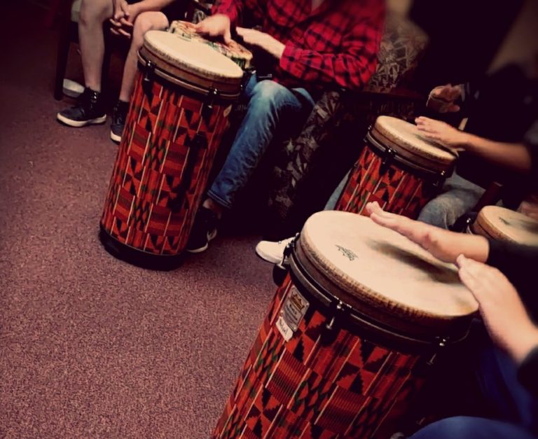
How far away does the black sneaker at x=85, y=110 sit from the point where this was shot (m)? 2.80
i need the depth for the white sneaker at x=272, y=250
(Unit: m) 2.41
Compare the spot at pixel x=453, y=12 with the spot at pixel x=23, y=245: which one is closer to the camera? spot at pixel x=453, y=12
